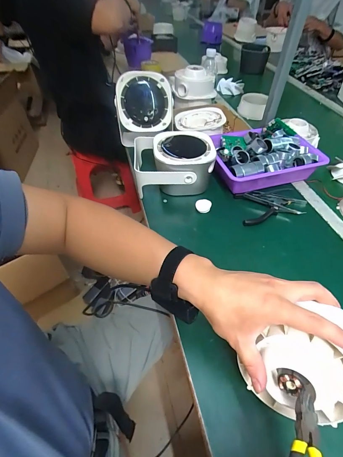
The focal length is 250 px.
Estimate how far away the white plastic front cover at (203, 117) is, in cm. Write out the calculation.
Opposite edges: (175, 125), (225, 116)
Real span ≈ 14.5 cm
Apparent span = √((225 - 175)² + (125 - 116)²) = 51 px
Depth = focal length × real span / apparent span = 250 × 14.5 / 51 = 71.1 cm
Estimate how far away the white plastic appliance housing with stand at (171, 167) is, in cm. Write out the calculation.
Opposite edges: (133, 163), (214, 163)
Real span ≈ 19.8 cm
Apparent span = 214 - 133 = 81 px
Depth = focal length × real span / apparent span = 250 × 19.8 / 81 = 61.1 cm
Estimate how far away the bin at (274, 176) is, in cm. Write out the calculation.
Opposite edges: (217, 173), (325, 154)
Real span ≈ 28.9 cm
Apparent span = √((325 - 217)² + (173 - 154)²) = 110 px
Depth = focal length × real span / apparent span = 250 × 28.9 / 110 = 65.7 cm
